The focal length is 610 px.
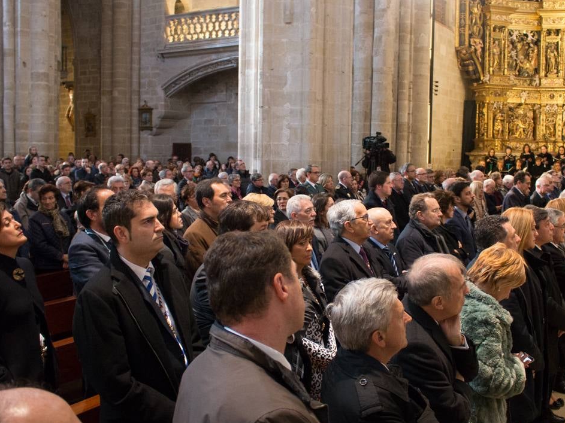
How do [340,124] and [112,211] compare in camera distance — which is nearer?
[112,211]

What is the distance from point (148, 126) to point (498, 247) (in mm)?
18322

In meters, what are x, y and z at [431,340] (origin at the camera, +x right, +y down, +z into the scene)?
(0.67, 0.58, 2.72)

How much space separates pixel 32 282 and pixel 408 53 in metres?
12.8

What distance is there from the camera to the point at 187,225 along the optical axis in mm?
5772

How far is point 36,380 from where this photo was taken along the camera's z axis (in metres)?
3.08

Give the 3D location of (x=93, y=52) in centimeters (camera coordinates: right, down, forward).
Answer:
(-642, -542, 2119)

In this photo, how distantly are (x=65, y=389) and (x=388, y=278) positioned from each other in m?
2.35

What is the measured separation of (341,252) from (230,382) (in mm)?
2630

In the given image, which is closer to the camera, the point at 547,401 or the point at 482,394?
the point at 482,394

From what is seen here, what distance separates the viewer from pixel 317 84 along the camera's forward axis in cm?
1060

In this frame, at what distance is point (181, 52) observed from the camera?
1979cm

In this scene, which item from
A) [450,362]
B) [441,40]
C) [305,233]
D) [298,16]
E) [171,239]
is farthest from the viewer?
[441,40]

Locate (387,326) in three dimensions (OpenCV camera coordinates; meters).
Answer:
(0.41, 0.45, 2.35)

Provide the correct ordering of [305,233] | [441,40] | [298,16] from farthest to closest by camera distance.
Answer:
[441,40] > [298,16] > [305,233]

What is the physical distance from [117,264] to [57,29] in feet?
48.1

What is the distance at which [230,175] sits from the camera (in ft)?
35.4

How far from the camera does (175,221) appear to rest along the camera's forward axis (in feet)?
15.5

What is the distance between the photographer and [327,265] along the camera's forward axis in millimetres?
4097

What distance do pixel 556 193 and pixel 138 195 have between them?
8906mm

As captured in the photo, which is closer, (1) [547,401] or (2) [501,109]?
(1) [547,401]

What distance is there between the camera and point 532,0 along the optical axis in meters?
19.9

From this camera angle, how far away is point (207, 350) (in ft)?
5.90
